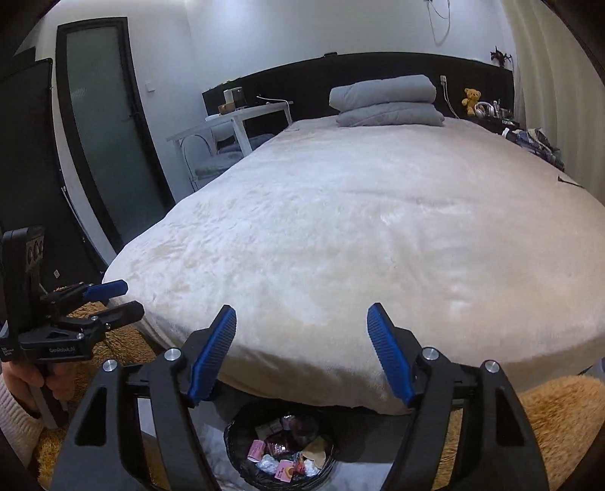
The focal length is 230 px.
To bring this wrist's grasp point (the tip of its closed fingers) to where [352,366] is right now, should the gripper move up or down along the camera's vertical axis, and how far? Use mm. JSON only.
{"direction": "down", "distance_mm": 82}

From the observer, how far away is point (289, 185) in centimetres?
52.1

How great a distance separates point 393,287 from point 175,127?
2152 millimetres

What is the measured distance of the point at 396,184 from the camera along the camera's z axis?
439 millimetres

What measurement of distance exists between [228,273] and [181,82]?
2.267 m

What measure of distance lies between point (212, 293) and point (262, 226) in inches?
6.35

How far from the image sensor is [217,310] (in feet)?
0.921

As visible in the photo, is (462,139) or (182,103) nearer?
(462,139)

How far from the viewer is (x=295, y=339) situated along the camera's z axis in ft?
0.783

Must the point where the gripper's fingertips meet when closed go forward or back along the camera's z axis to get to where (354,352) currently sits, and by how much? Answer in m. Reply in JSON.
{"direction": "forward", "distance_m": 0.087}

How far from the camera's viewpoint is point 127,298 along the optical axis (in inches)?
12.78

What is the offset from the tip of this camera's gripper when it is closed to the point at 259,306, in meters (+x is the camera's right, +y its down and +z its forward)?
(-0.050, 0.031, 0.145)

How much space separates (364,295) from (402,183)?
0.978ft

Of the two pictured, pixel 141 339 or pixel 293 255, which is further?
pixel 141 339

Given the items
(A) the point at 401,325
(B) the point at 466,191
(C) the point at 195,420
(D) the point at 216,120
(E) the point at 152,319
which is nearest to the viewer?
(A) the point at 401,325

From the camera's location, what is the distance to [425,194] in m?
0.385

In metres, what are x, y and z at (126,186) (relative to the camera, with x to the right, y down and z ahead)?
(-1.236, -0.463, 1.279)

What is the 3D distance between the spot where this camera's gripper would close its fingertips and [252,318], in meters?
0.153

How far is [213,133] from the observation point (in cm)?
176.5

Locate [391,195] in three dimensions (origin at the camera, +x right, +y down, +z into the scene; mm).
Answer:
(173, -104, 406)

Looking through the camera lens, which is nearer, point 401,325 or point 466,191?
point 401,325

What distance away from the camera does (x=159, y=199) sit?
1.590 m

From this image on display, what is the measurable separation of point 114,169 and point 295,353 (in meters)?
1.712

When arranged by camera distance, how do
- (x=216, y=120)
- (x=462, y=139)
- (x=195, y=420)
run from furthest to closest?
(x=216, y=120)
(x=462, y=139)
(x=195, y=420)

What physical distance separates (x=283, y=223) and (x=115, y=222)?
4.868 feet

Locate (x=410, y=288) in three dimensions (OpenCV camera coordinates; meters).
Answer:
(0.128, 0.043, 0.245)

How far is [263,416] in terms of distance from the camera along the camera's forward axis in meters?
0.498
